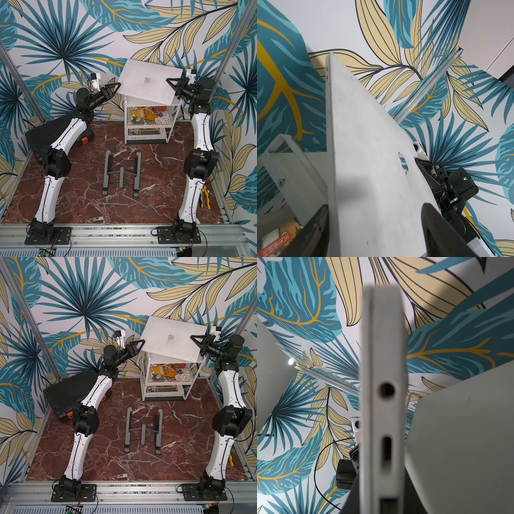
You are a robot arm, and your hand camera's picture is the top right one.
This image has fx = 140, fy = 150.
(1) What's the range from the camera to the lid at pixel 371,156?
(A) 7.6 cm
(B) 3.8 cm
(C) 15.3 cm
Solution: C
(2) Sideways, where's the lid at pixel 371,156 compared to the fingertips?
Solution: left: 0.5 cm
